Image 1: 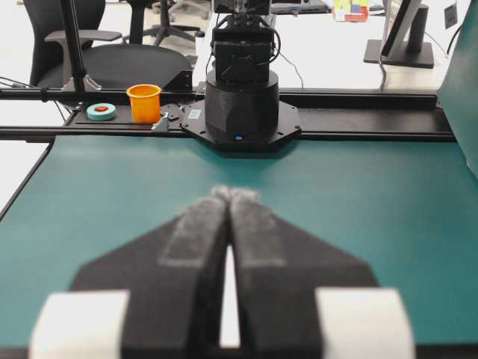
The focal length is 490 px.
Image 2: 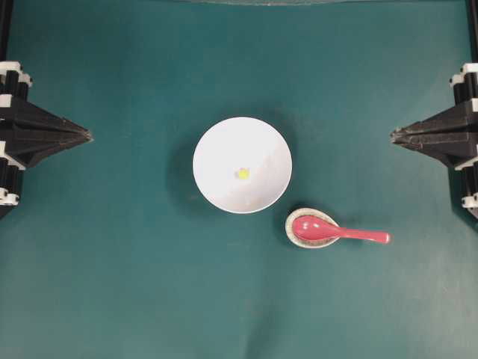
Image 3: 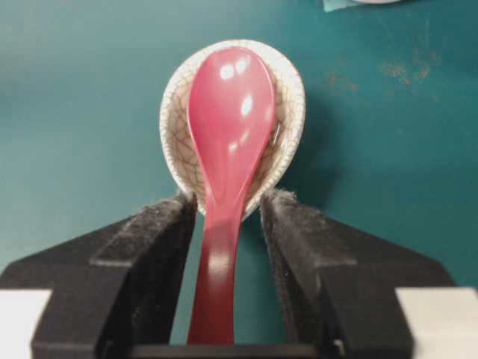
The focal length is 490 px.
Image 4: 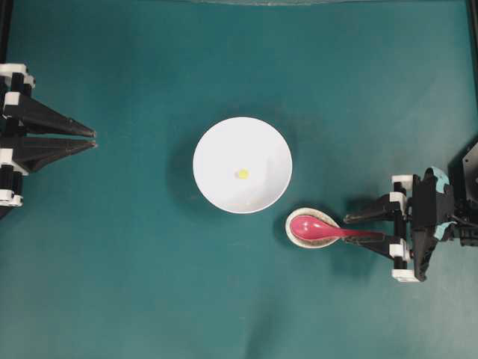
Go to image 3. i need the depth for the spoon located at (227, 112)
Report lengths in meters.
Looks like 0.216 m.
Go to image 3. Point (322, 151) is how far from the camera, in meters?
About 0.228 m from the camera.
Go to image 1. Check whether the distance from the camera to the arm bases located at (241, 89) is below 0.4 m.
no
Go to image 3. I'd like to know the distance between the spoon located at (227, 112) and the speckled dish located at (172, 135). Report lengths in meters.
Around 0.026 m, point to point.
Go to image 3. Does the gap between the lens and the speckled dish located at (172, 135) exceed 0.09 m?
yes
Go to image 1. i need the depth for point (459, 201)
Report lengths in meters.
Maybe 0.682 m.
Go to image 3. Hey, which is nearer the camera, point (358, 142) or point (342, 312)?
It's point (342, 312).
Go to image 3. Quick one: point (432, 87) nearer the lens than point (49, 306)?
no
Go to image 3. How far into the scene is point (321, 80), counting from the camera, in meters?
Point (321, 80) sits about 0.248 m away.
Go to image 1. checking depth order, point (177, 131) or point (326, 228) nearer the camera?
Point (326, 228) is closer.
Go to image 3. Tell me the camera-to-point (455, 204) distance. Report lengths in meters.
Its depth is about 0.207 m.
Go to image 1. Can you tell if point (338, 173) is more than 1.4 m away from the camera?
no
